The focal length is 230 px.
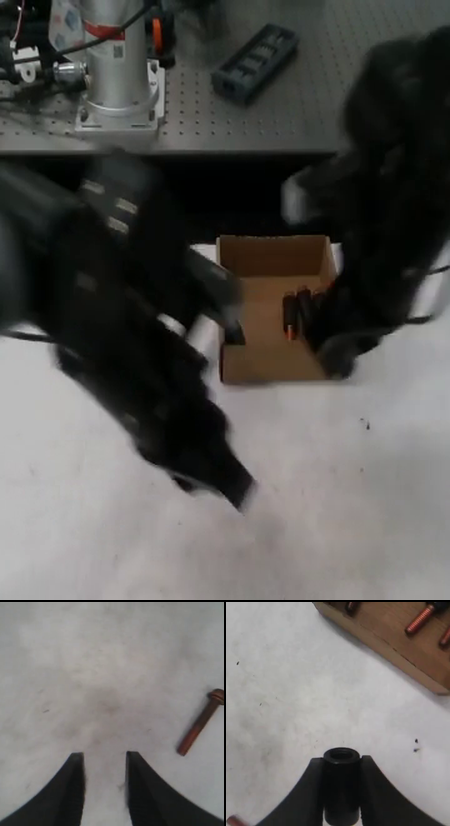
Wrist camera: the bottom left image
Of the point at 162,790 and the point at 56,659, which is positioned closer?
the point at 162,790

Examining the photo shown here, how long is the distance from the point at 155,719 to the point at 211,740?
65 mm

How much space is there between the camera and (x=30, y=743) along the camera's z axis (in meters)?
0.20

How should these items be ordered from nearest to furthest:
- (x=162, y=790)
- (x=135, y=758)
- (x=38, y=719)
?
(x=162, y=790) < (x=135, y=758) < (x=38, y=719)

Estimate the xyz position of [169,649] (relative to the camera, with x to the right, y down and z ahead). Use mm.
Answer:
(61, -69, 246)

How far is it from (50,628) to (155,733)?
0.476 ft

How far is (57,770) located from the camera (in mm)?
205

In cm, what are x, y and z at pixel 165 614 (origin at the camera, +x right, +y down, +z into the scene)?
(5.8, -10.9, 25.1)

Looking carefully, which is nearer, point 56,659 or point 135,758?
point 135,758

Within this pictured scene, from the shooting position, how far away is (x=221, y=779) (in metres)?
0.25

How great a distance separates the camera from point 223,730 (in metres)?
0.25

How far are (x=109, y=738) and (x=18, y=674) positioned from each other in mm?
102

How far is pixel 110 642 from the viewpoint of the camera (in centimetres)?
23.1

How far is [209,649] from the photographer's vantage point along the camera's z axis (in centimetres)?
25.9

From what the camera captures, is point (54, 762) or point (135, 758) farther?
point (54, 762)

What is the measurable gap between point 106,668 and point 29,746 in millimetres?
103

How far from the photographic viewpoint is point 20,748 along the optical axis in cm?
19.8

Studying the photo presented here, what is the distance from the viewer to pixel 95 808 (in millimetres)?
210

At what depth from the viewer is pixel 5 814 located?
191mm

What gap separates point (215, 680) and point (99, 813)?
0.18 meters

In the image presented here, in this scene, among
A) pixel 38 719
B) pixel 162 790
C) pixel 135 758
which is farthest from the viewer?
pixel 38 719

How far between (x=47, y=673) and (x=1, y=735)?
0.07 meters

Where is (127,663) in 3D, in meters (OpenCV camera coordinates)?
(0.016, -0.051, 0.233)
